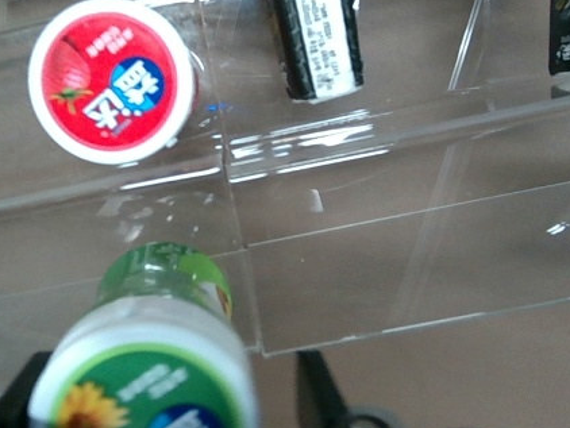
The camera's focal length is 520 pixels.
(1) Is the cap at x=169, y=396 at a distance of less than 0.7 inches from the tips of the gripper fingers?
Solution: no
